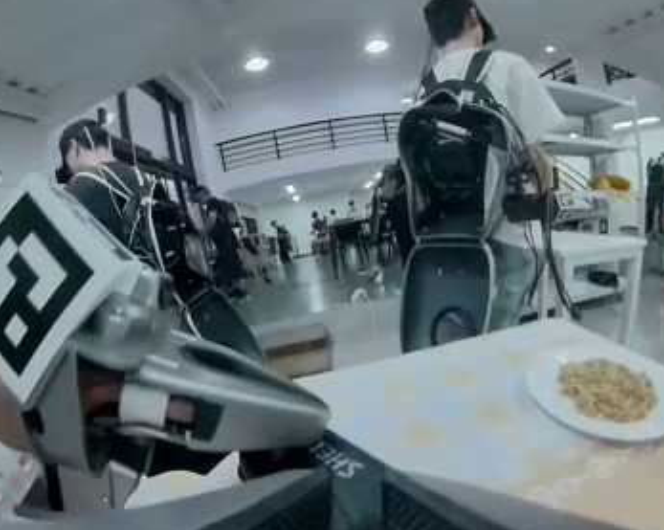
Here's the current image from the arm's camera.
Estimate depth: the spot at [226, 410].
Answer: Roughly 11.3 cm
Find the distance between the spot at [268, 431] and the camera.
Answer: Roughly 12.4 cm
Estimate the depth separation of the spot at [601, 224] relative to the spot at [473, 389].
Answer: Roughly 190.1 cm
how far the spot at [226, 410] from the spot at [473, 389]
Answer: Roughly 23.4 cm
